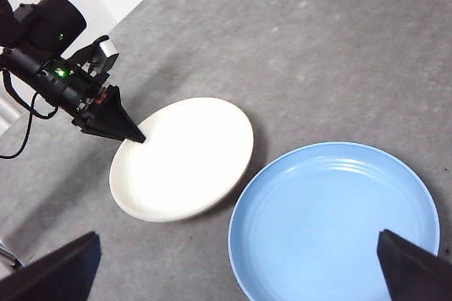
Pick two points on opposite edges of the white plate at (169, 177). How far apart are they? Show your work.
Physical span ≈ 19.1 cm
Edge pixels: (129, 213), (236, 106)
Span in pixels = √((236 − 129)² + (213 − 106)²) = 151 px
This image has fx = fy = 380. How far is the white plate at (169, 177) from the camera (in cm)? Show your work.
Depth = focal length × physical span / span in pixels = 380 × 19.1 / 151 = 48.1 cm
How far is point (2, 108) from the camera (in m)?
1.32
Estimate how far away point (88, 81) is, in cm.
48.0
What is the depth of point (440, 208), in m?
0.36
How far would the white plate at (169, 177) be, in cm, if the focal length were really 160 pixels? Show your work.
Depth = focal length × physical span / span in pixels = 160 × 19.1 / 151 = 20.2 cm
